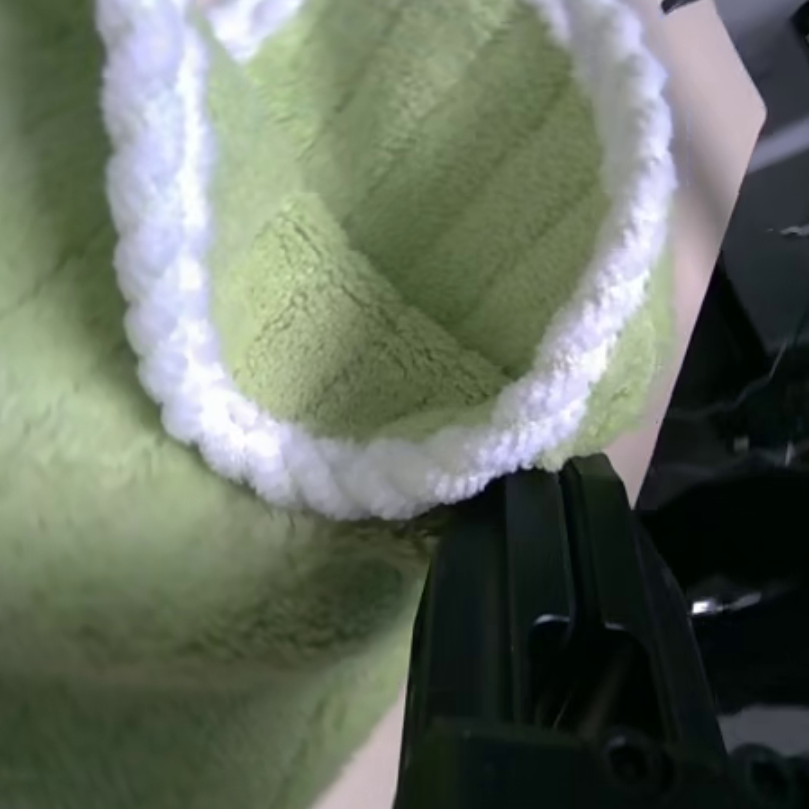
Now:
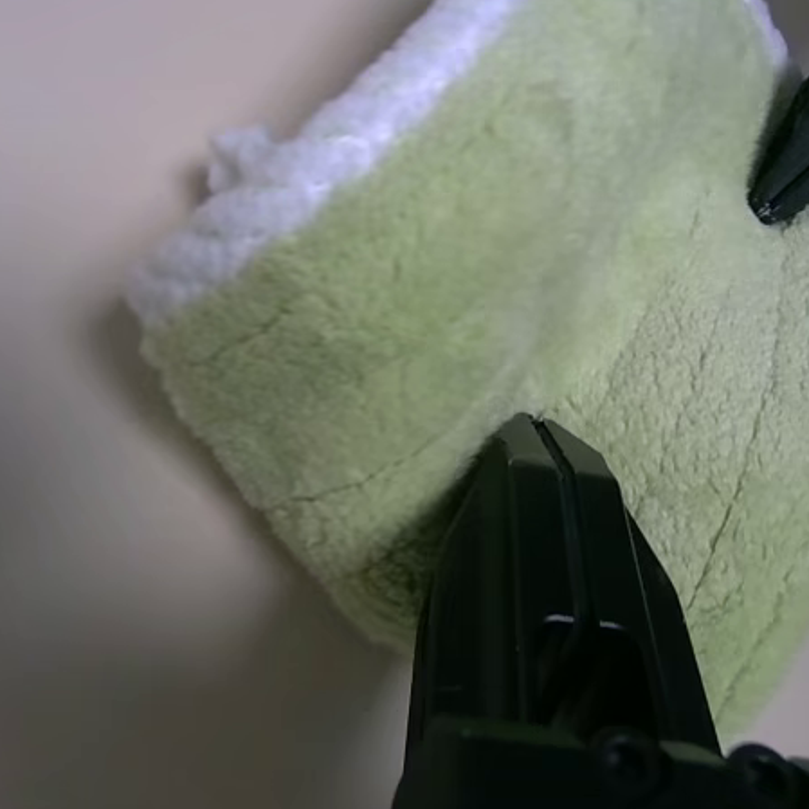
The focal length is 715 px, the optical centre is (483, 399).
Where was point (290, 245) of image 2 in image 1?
out of view
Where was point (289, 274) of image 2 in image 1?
out of view
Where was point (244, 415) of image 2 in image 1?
out of view
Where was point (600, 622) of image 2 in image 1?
on the gripper
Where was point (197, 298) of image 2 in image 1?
out of view
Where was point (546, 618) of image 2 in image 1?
on the gripper
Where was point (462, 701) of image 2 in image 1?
on the gripper
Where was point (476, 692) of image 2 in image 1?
on the gripper
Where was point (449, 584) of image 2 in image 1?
on the gripper
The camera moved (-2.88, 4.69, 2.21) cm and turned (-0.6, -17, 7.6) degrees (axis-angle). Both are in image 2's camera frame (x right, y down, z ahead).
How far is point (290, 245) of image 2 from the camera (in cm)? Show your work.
Same point in image 1: out of view, so can't triangulate
Depth ≈ 9.9 cm
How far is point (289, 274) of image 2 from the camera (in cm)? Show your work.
Same point in image 1: out of view, so can't triangulate
Depth ≈ 9.9 cm
